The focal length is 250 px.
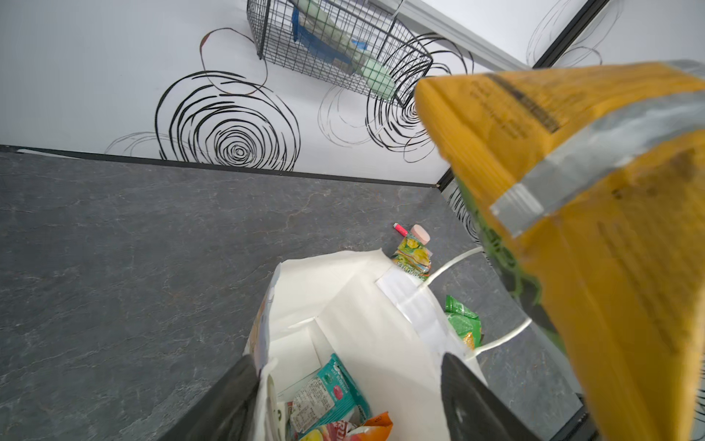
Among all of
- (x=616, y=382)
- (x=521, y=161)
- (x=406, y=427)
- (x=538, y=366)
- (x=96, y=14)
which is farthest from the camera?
(x=538, y=366)

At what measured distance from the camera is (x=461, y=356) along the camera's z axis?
0.24 m

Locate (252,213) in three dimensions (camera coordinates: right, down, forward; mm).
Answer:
(-217, -20, 546)

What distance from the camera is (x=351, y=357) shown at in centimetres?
37.1

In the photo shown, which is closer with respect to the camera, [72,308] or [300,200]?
[72,308]

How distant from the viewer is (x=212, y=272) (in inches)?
17.27

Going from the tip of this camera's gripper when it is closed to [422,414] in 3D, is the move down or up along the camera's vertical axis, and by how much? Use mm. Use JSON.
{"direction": "down", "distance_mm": 158}

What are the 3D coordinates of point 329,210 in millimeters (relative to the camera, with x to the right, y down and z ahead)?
(-56, -31, 651)

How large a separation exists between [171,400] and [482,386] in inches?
16.06

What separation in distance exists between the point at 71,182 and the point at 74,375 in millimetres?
313

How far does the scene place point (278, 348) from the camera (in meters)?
0.40

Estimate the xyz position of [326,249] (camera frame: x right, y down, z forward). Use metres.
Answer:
(-0.055, 0.057, 0.572)

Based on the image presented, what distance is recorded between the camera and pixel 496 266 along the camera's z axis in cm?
13.0

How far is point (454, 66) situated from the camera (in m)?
0.64

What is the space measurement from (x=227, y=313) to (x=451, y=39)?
0.69 meters

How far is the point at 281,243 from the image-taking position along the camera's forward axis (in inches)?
20.91

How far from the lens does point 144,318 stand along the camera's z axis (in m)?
0.36

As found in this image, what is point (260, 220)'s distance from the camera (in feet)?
1.79

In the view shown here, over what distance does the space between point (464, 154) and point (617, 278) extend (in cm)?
6.6

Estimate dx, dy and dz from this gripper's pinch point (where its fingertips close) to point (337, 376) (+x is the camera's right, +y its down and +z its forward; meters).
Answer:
(-0.020, 0.171, 0.285)

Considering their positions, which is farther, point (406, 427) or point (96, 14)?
point (96, 14)

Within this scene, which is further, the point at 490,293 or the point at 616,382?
the point at 490,293

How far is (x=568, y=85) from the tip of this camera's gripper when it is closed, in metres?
0.14

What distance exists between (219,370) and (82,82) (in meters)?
0.51

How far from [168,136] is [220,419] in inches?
24.87

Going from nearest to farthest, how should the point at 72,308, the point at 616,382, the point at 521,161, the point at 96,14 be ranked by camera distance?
the point at 616,382
the point at 521,161
the point at 72,308
the point at 96,14

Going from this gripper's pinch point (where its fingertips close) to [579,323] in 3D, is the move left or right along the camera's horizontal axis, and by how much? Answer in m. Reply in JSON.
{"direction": "right", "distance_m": 0.075}
